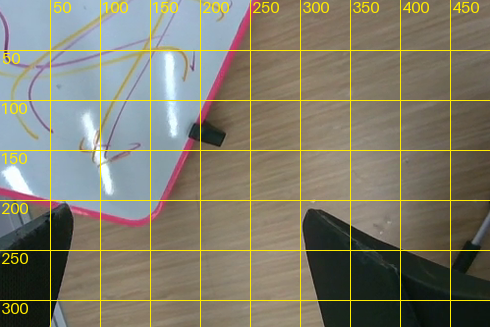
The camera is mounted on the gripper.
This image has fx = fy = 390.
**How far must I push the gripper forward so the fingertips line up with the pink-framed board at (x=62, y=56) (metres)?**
0.146 meters

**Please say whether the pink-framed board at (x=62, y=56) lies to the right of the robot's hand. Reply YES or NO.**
NO

